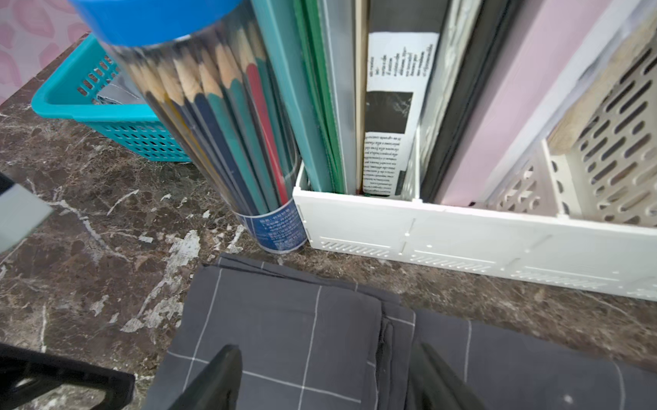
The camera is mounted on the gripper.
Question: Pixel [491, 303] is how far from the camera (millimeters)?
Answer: 217mm

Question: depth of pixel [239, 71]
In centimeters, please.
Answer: 11.2cm

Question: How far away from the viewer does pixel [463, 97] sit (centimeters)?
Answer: 12.1cm

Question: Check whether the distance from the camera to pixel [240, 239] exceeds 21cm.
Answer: yes

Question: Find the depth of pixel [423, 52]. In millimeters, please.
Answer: 150mm

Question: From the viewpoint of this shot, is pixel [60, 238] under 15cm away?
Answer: no

